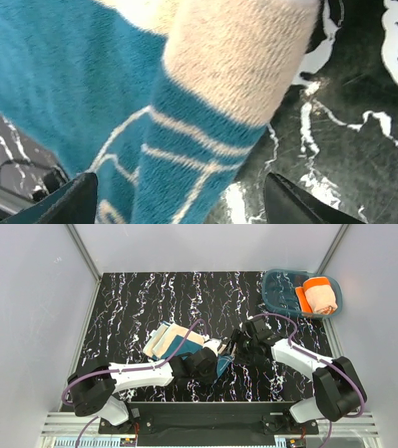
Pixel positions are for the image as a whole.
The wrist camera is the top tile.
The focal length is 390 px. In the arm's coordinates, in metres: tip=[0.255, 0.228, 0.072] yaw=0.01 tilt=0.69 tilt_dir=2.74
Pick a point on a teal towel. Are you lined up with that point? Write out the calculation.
Teal towel: at (205, 125)
Where the gripper would land, going straight down: (198, 164)
Error right in the image ≈ 0.001 m
Error up in the image ≈ 0.017 m
Image right, in the arm's axes = (cos(yaw), sin(yaw)) = (cos(0.01), sin(0.01)) = (1.000, 0.010)
Image up, in the arm's axes = (-sin(yaw), cos(yaw)) = (-0.010, 1.000)
Move = error right × image right + error up × image up = 0.001 × (1.000, 0.010) + 0.017 × (-0.010, 1.000) = (0.001, 0.017) m
New position = tip + move = (0.255, 0.228) + (0.001, 0.017) = (0.256, 0.245) m
Length of the move = √(0.001² + 0.017²) = 0.017 m
Lined up (within 0.02 m)? 0.017 < 0.02, so yes
